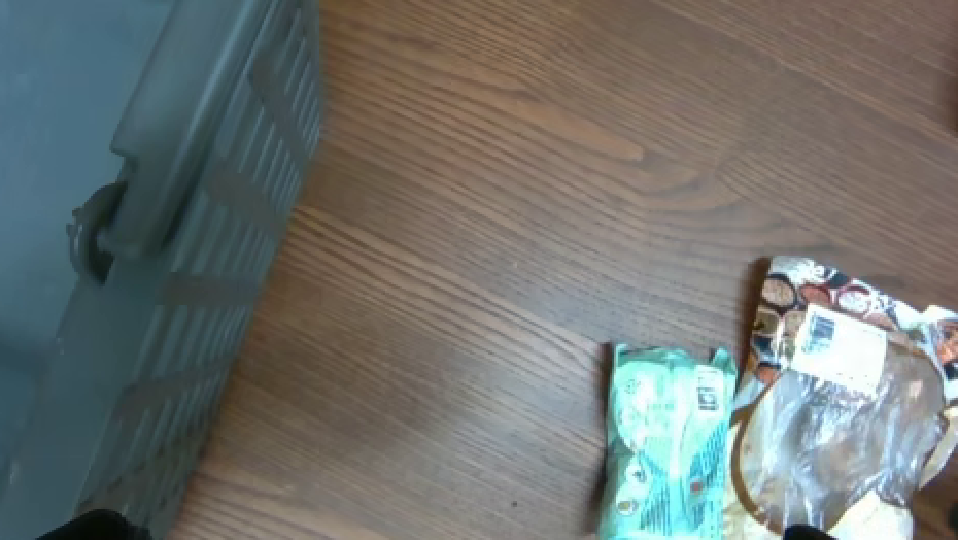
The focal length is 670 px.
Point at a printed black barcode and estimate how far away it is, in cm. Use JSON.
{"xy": [825, 324], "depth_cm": 40.3}
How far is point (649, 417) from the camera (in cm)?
38.7
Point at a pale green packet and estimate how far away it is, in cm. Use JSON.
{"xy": [668, 402], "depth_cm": 38.8}
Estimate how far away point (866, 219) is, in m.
0.422
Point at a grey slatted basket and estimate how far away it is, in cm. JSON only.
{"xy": [27, 73], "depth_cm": 39.2}
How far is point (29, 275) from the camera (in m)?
0.387
